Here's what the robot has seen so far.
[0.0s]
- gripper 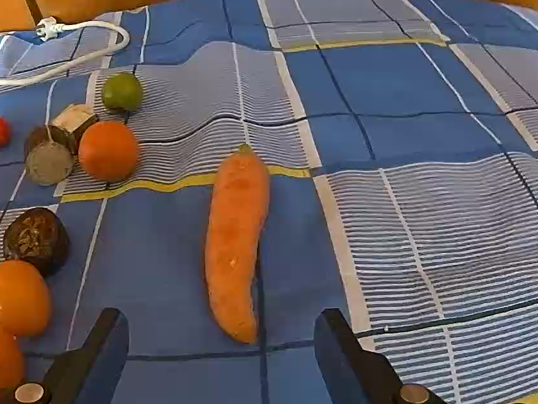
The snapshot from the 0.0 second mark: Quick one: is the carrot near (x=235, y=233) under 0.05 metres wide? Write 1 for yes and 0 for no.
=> 1
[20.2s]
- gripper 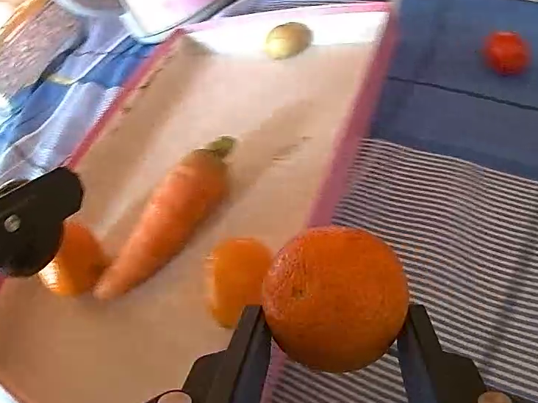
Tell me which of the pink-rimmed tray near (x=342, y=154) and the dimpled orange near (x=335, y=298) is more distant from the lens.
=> The pink-rimmed tray.
